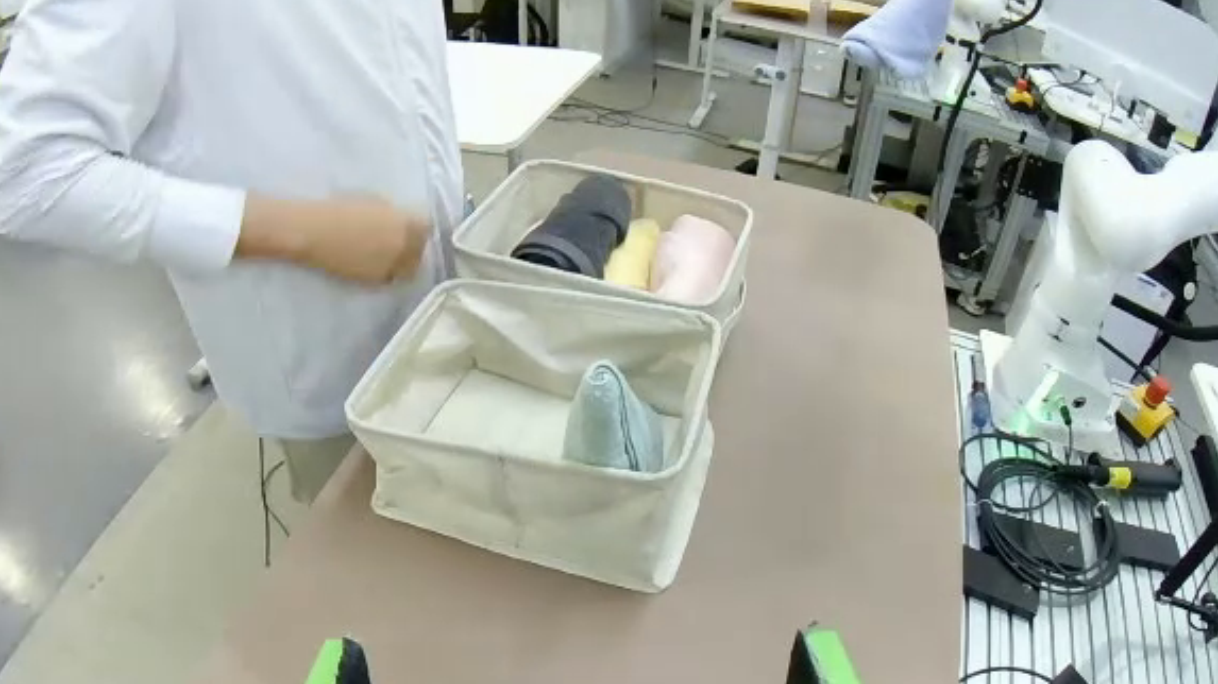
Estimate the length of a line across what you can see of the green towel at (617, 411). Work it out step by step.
Physical size ≈ 6.7 cm
Edges: (611, 465), (622, 377)
Size in the image = √((622 − 611)² + (465 − 377)²) = 89 px
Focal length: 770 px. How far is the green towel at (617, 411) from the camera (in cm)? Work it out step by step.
Depth = focal length × physical size / size in the image = 770 × 6.7 / 89 = 58.0 cm
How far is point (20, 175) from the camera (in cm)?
48.6
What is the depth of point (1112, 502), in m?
0.88
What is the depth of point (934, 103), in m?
1.82
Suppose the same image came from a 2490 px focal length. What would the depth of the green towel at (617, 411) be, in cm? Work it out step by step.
Depth = focal length × physical size / size in the image = 2490 × 6.7 / 89 = 187.4 cm
